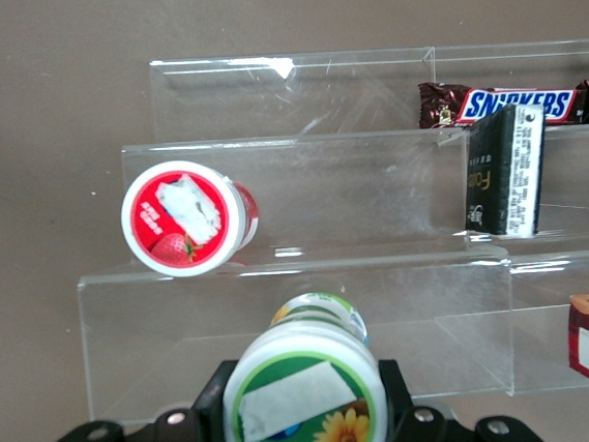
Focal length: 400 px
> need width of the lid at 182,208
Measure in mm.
56
